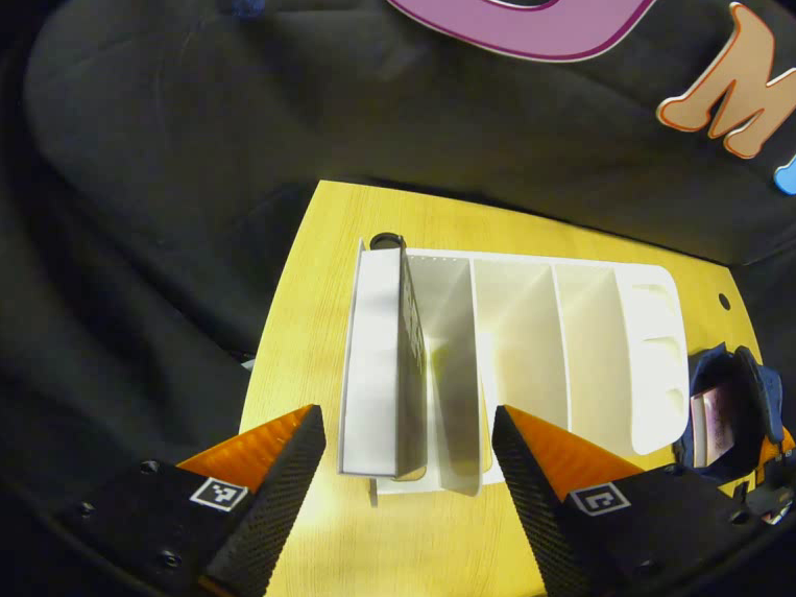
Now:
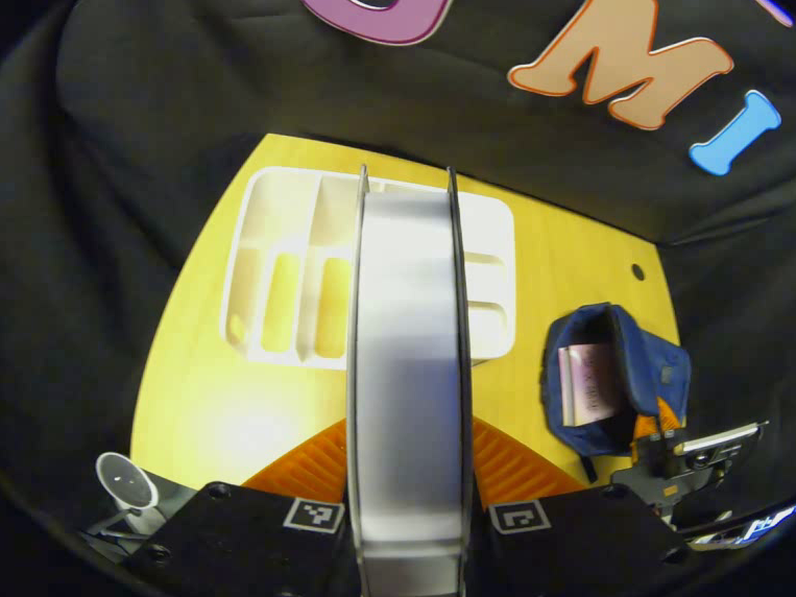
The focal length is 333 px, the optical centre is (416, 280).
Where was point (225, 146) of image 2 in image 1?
[270, 198]
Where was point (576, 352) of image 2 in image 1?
[707, 399]
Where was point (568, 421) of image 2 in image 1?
[699, 462]
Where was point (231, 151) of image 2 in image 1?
[278, 205]
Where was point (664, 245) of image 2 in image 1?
[736, 267]
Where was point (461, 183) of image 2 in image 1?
[564, 231]
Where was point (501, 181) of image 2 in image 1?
[599, 224]
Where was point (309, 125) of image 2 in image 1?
[376, 169]
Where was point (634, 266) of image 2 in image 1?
[721, 296]
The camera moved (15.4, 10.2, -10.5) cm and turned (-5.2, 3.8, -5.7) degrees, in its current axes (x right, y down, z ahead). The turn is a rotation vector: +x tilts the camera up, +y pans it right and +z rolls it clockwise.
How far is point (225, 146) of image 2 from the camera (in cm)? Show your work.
Same point in image 1: (270, 198)
Lens distortion: too large to triangulate
Estimated depth: about 59.4 cm
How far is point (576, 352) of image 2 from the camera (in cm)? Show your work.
Same point in image 1: (707, 399)
Lens distortion: too large to triangulate
Estimated depth: about 54.0 cm
